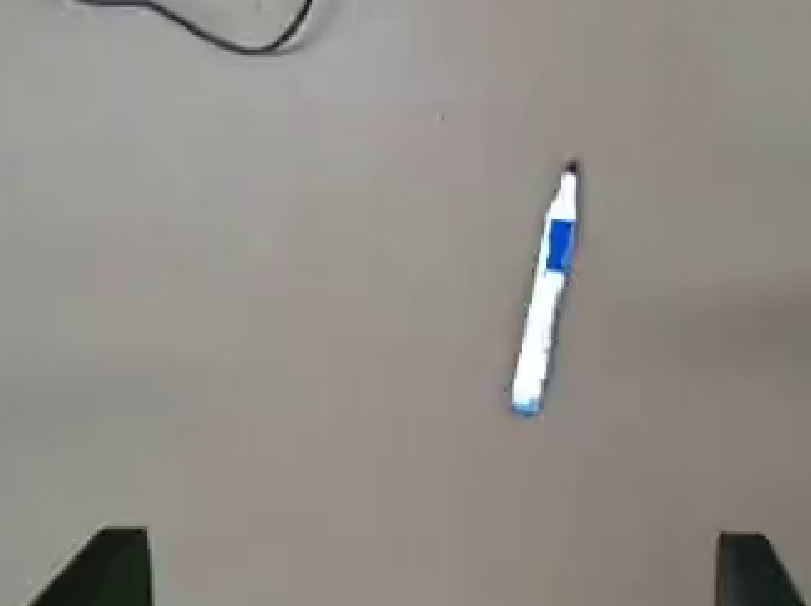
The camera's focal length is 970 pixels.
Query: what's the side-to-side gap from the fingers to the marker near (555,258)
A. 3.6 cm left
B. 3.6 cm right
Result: B. 3.6 cm right
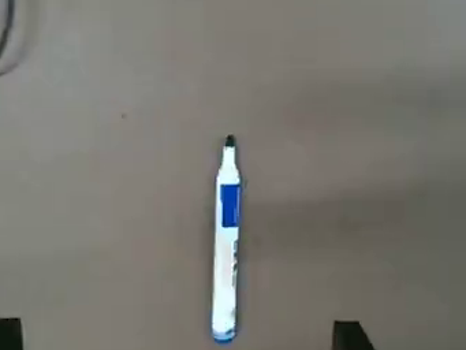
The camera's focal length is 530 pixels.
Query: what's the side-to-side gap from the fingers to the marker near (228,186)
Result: 1.8 cm right.
